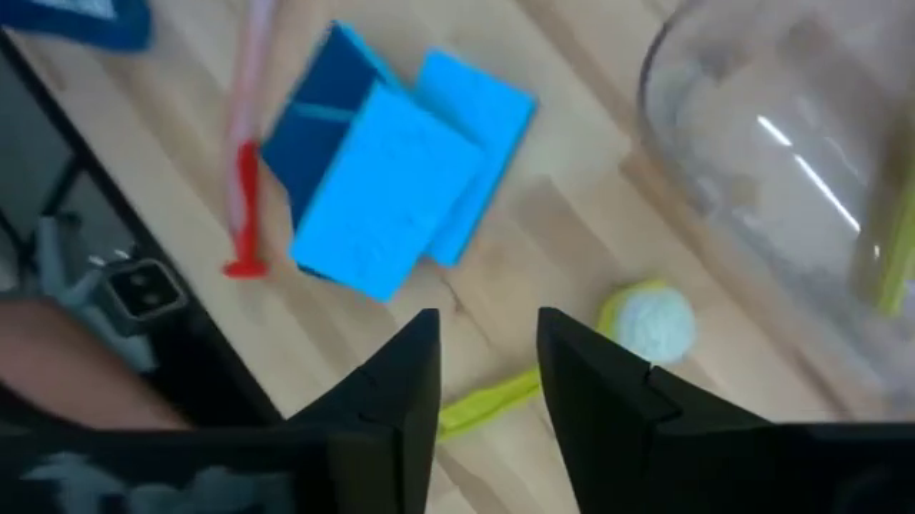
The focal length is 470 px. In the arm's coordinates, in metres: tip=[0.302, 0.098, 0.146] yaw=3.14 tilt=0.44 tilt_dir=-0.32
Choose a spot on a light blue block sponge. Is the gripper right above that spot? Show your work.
Light blue block sponge: pixel (405, 164)
Spot straight below the gripper: (596, 234)
Error right in the picture ≈ -0.089 m
Error up in the picture ≈ 0.037 m
Picture right, in the arm's axes = (cos(yaw), sin(yaw)) = (cos(3.14), sin(3.14)) = (-1.000, 0.002)
Picture up, in the arm's axes = (-sin(yaw), cos(yaw)) = (-0.002, -1.000)
Move = error right * picture right + error up * picture up = -0.089 * (-1.000, 0.002) + 0.037 * (-0.002, -1.000) = (0.089, -0.037) m
New position = tip + move = (0.302, 0.098) + (0.089, -0.037) = (0.391, 0.061) m
Length of the move = sqrt(0.089^2 + (-0.037)^2) = 0.096 m
Lined up (within 0.02 m)? 0.096 >= 0.02, so no
